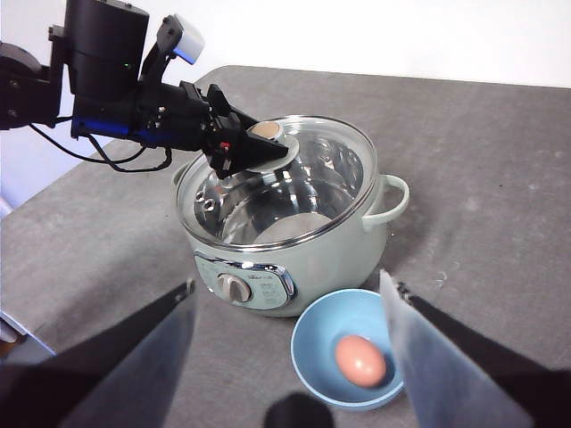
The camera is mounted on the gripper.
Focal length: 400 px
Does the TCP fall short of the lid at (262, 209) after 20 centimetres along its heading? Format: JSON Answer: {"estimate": true}
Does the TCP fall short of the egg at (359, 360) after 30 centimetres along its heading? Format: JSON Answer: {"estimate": false}
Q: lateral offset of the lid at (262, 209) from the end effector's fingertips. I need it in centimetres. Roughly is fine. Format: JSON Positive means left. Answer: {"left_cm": 4}
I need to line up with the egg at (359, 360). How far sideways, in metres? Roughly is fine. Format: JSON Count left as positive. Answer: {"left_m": -0.07}
